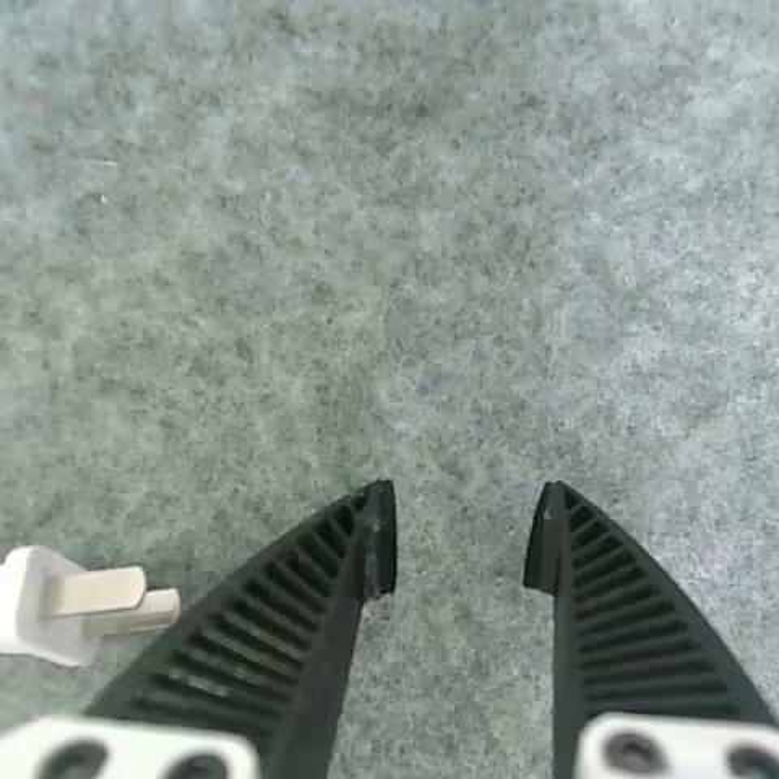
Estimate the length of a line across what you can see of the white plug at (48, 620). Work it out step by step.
Actual span ~ 1.7 cm
Edges: (45, 660), (55, 553)
Span in the image = sqrt((55 - 45)**2 + (660 - 553)**2) = 107 px
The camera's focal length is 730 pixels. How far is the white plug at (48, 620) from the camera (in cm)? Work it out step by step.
Distance from the camera = focal length * actual span / span in the image = 730 * 1.7 / 107 = 11.6 cm
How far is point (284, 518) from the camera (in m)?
0.13
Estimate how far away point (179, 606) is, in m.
0.13
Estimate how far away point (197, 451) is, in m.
0.13
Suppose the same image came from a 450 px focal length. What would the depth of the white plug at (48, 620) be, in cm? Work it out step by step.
Distance from the camera = focal length * actual span / span in the image = 450 * 1.7 / 107 = 7.1 cm
